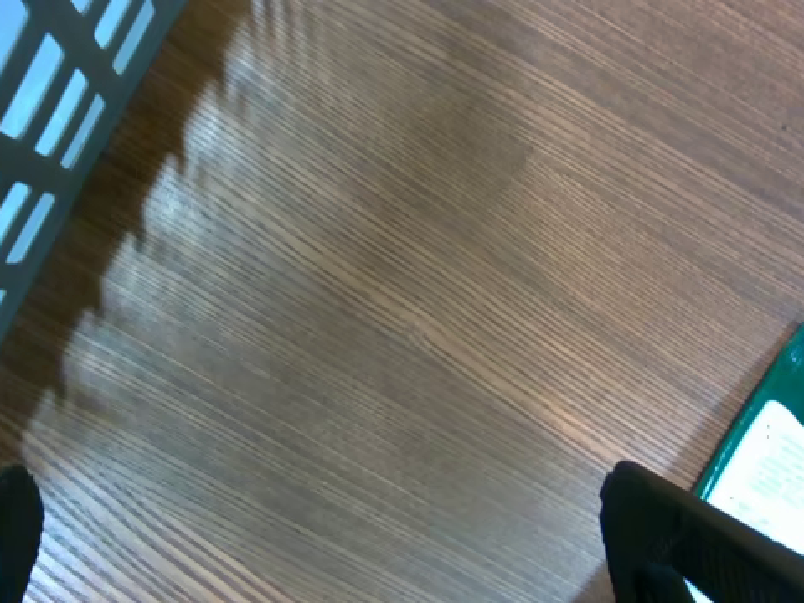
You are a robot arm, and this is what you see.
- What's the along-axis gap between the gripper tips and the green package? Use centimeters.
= 10.8
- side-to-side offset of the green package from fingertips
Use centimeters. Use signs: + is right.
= 20.0
